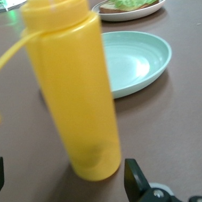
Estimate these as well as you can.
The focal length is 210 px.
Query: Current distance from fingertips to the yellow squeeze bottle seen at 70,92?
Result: 70 mm
